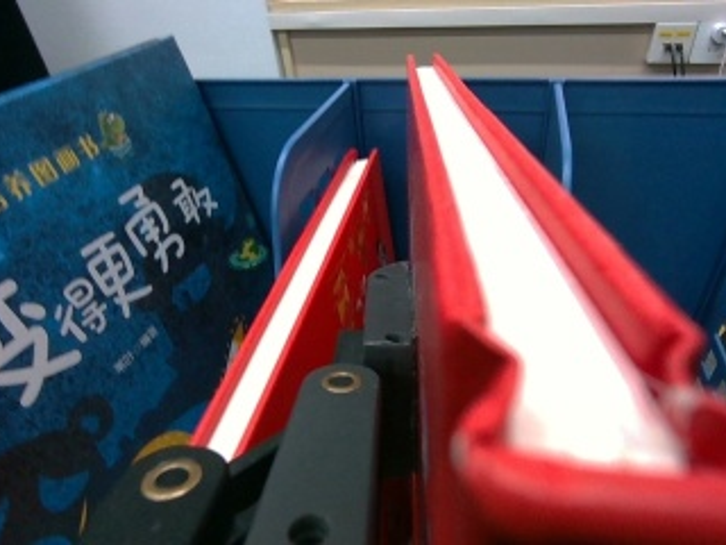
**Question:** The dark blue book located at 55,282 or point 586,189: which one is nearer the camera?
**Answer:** dark blue book located at 55,282

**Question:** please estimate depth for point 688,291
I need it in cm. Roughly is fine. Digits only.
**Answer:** 22

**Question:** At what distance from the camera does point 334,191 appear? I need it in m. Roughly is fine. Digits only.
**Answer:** 0.18

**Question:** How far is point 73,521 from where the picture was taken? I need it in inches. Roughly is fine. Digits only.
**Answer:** 7

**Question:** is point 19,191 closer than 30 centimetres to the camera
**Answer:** yes

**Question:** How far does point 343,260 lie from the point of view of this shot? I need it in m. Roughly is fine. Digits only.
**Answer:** 0.16

